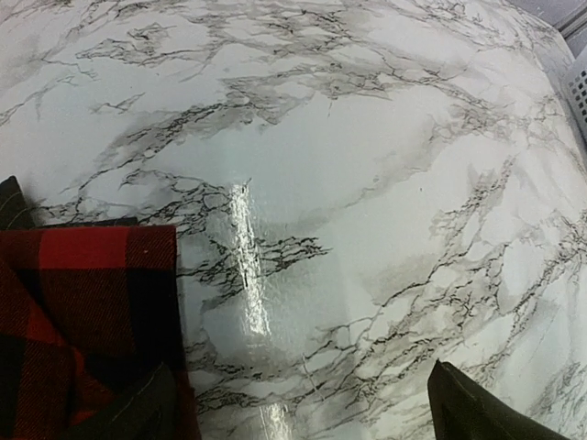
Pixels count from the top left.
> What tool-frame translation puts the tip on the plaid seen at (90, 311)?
That's 7.9 cm to the left, 1.9 cm up and 1.0 cm forward.
